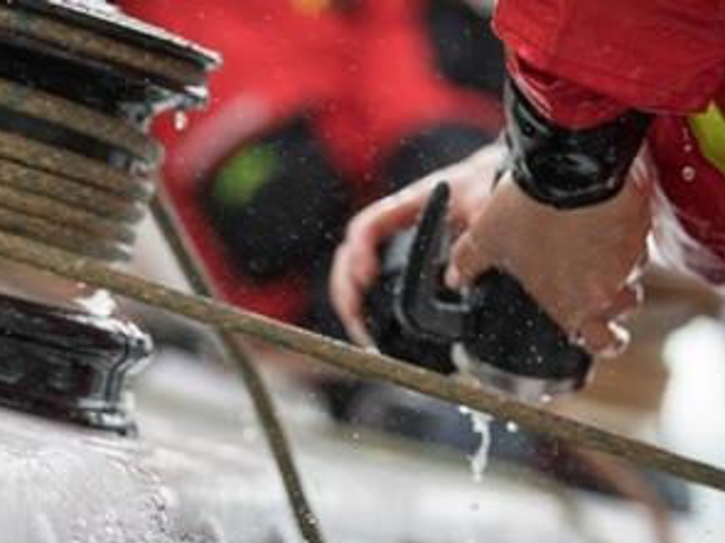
Q1. Compute the depth of the black fabric cuff seen at x=568, y=153 in camera coordinates.
A1. 2.24m

